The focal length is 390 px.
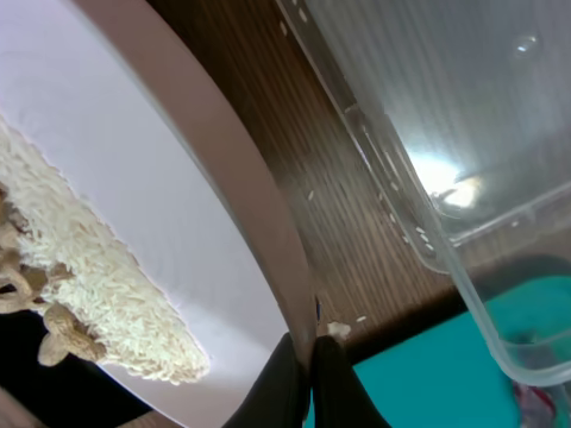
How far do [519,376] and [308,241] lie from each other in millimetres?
132

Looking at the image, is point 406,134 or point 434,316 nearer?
point 406,134

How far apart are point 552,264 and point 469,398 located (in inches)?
4.62

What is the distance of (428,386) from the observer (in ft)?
0.89

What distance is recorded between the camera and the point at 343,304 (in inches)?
10.00

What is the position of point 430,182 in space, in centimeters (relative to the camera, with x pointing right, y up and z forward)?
(8.4, 1.8, 21.9)

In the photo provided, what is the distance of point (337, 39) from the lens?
196 millimetres

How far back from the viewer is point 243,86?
20.8 cm

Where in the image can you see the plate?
(142, 178)

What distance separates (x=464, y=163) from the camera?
0.21 metres

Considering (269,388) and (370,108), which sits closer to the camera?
(269,388)

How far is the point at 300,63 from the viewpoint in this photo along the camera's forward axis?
0.662 ft

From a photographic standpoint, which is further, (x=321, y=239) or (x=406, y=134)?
(x=321, y=239)

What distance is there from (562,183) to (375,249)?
11.5 cm

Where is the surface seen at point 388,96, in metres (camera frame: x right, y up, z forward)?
(0.055, 0.063, 0.204)

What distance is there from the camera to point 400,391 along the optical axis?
274 millimetres

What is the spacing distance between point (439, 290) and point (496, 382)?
92mm

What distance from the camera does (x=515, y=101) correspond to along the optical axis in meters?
0.20
